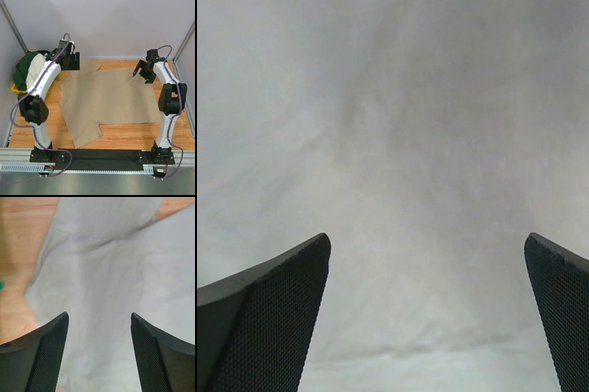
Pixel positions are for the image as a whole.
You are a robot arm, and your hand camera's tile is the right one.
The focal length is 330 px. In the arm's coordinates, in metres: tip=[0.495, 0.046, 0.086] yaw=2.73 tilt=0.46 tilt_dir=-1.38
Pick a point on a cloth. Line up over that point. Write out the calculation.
Cloth: at (434, 163)
Spot straight below the gripper: (457, 180)
Error right in the picture ≈ -0.016 m
Error up in the picture ≈ 0.011 m
Picture right, in the arm's axes = (cos(yaw), sin(yaw)) = (cos(2.73), sin(2.73)) = (-0.916, 0.400)
Picture up, in the arm's axes = (-sin(yaw), cos(yaw)) = (-0.400, -0.916)
Move = error right · picture right + error up · picture up = -0.016 · (-0.916, 0.400) + 0.011 · (-0.400, -0.916) = (0.010, -0.016) m
Goal = tip + move = (0.495, 0.046) + (0.010, -0.016) = (0.505, 0.030) m
Length of the move = √(0.010² + (-0.016)²) = 0.019 m
Already lined up (within 0.02 m)? 0.019 < 0.02, so yes
